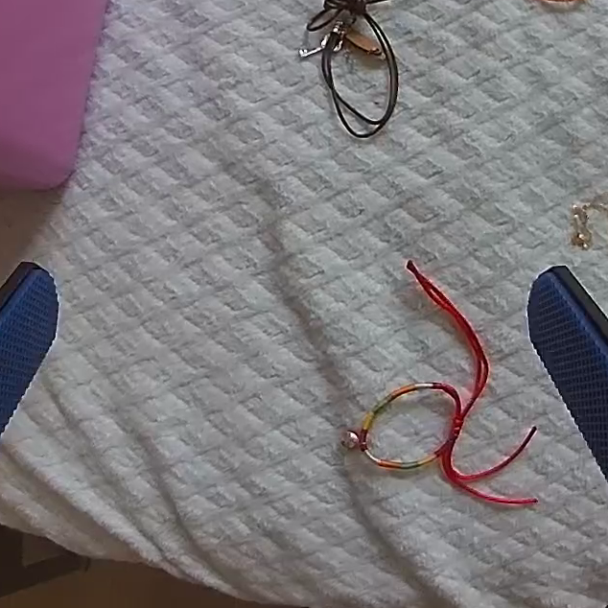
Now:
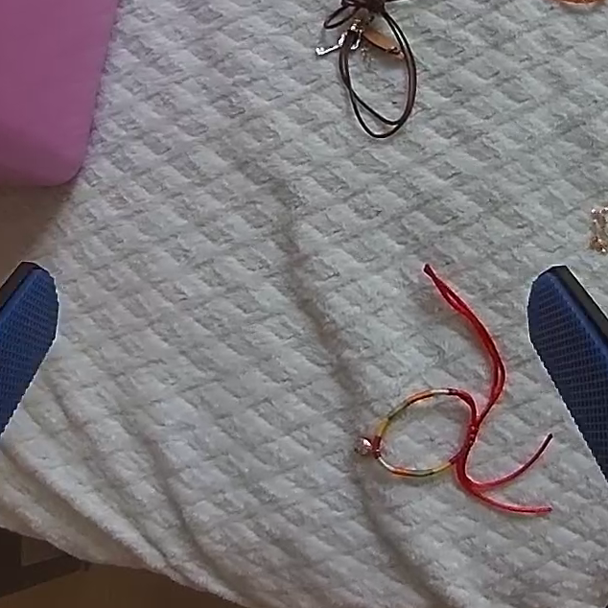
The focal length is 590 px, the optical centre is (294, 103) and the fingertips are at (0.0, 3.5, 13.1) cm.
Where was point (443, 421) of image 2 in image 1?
[428, 414]
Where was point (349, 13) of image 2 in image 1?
[331, 16]
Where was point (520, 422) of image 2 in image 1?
[504, 415]
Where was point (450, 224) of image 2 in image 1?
[432, 222]
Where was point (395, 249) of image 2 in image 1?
[378, 247]
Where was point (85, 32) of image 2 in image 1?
[75, 38]
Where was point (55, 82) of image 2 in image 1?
[46, 88]
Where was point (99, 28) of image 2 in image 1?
[88, 34]
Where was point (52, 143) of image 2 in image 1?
[44, 147]
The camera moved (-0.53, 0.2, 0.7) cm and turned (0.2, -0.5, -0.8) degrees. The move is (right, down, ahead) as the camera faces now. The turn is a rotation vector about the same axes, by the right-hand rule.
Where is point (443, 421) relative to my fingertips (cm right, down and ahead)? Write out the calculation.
Same point in image 1: (428, 414)
Lens distortion: too large to triangulate
Estimated depth ~ 24.7 cm
Right of the camera ~ 7.2 cm
Down from the camera ~ 15.3 cm
From the fingertips = (right, down, depth) - fingertips = (7.2, 15.3, 24.7) - (0.0, 3.5, 13.1) = (7.2, 11.8, 11.6) cm
Would closing now pinch that exact spot? no
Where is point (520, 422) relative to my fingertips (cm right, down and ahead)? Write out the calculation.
Same point in image 1: (504, 415)
Lens distortion: too large to triangulate
Estimated depth ~ 24.2 cm
Right of the camera ~ 11.0 cm
Down from the camera ~ 15.6 cm
From the fingertips = (right, down, depth) - fingertips = (11.0, 15.6, 24.2) - (0.0, 3.5, 13.1) = (11.0, 12.1, 11.1) cm
Would closing now pinch that exact spot? no
